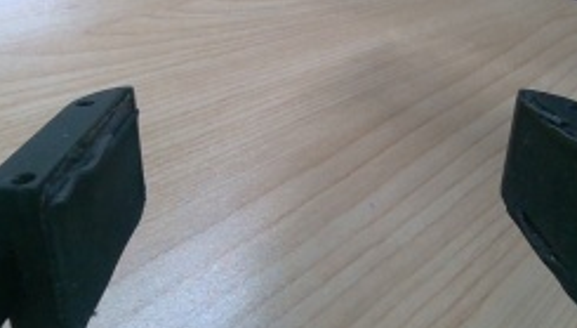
Prompt: What's the depth of the spot at (312, 305) in this frame?
Response: 163 millimetres

Prompt: Give the depth of the spot at (281, 168) relative to the camera.
Response: 192 millimetres

Prompt: Report the depth value at the spot at (326, 114).
Response: 213 millimetres

Prompt: Kindly provide the distance between the spot at (281, 168) and the spot at (269, 307).
Response: 53 millimetres

Prompt: Let me know the depth of the spot at (253, 246).
Response: 170 millimetres

Prompt: Need depth of the spot at (408, 298) from the camera.
Response: 171 millimetres

